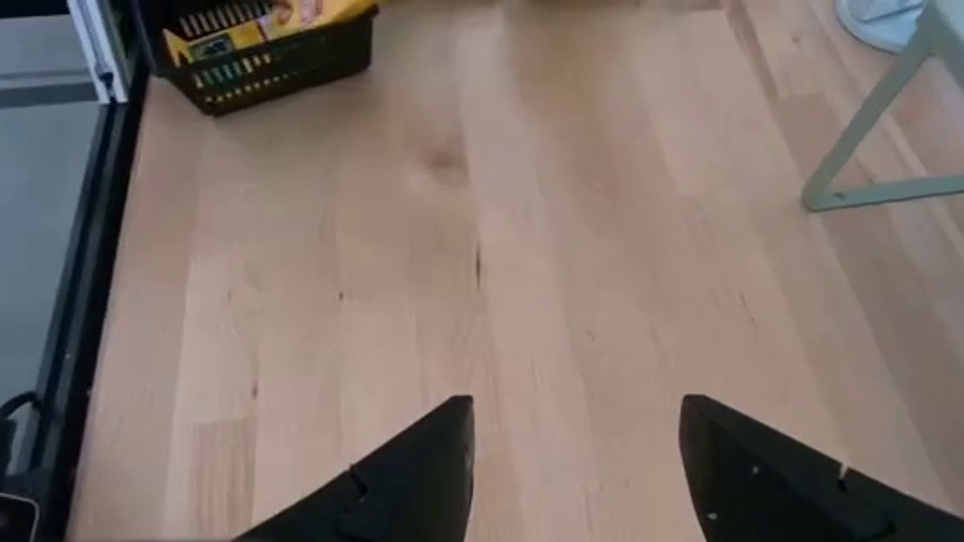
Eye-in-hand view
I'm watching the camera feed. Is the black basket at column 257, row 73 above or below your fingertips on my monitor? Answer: above
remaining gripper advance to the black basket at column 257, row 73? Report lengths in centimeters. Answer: about 35.3 centimetres
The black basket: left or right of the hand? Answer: left
